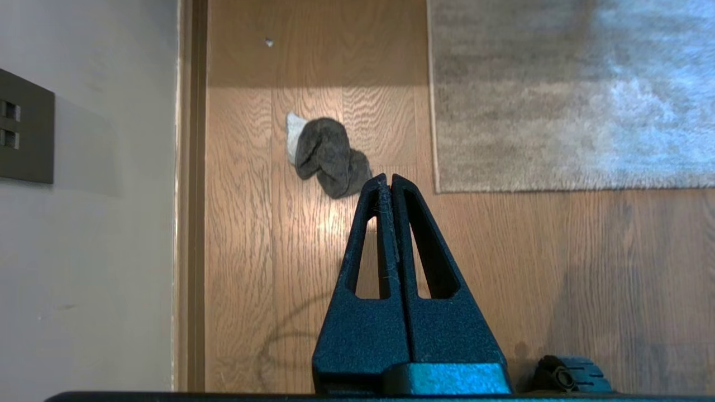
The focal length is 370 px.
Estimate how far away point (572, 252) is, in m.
0.63
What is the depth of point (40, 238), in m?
0.31
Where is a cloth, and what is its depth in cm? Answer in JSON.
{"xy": [327, 156], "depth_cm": 56.5}
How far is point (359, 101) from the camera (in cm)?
64.6
